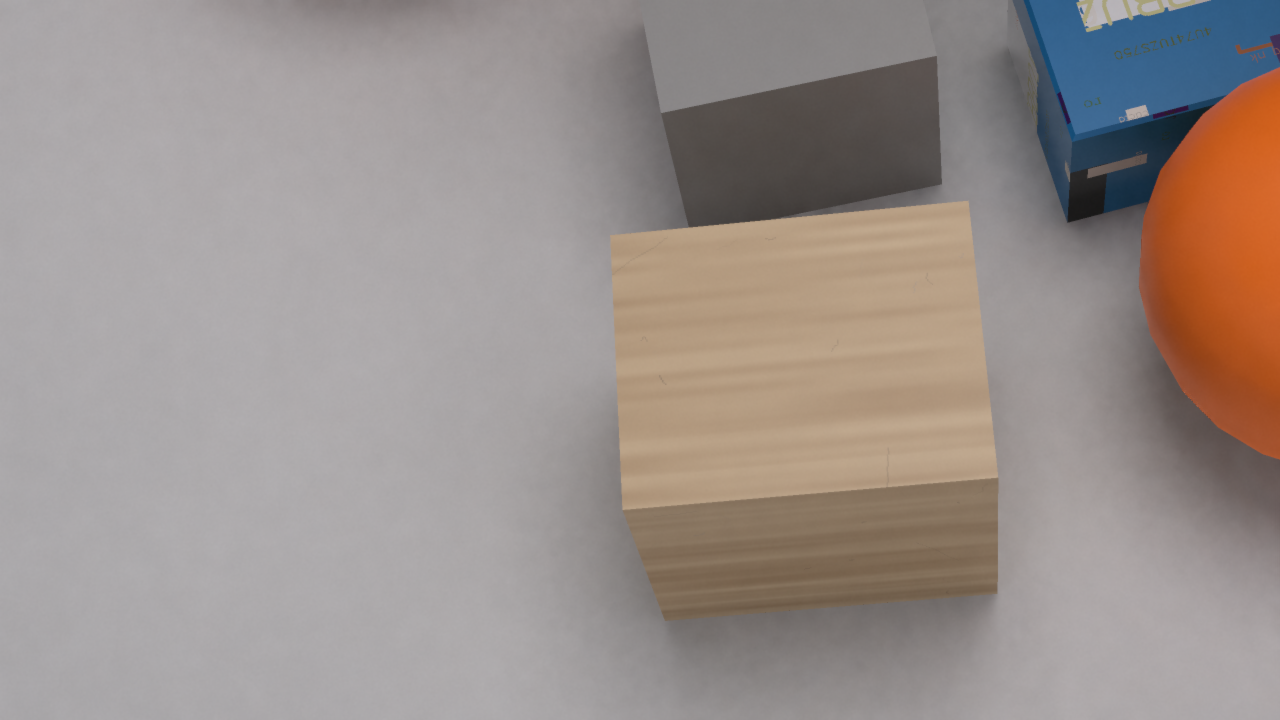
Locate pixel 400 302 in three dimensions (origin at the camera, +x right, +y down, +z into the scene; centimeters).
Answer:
(-4.5, -1.1, 48.5)

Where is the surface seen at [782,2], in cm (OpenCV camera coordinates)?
(2.5, -6.2, 44.5)

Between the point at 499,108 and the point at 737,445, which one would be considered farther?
the point at 499,108

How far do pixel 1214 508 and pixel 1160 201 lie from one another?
5.9 cm

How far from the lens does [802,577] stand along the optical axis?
43.6 centimetres

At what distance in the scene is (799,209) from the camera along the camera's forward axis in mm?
481

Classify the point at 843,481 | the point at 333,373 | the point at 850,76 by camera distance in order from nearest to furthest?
the point at 843,481 → the point at 850,76 → the point at 333,373

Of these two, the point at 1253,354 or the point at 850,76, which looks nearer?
the point at 1253,354

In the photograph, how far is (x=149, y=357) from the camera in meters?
0.487

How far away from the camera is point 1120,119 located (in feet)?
1.459

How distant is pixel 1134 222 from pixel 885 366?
0.089 m

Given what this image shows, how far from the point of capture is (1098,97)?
44.7cm

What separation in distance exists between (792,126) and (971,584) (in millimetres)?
85

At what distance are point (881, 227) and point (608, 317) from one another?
79 millimetres

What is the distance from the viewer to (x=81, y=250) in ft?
1.635

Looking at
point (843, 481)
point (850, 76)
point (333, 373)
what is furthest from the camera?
point (333, 373)

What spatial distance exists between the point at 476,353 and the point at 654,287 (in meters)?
0.072

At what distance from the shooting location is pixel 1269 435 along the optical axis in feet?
1.373

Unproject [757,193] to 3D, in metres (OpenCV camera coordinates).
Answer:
(0.022, -0.030, 0.472)

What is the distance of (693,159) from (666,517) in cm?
7.9

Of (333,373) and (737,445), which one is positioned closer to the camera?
(737,445)

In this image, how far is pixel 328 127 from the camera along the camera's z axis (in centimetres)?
50.2

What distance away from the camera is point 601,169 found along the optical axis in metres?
0.491
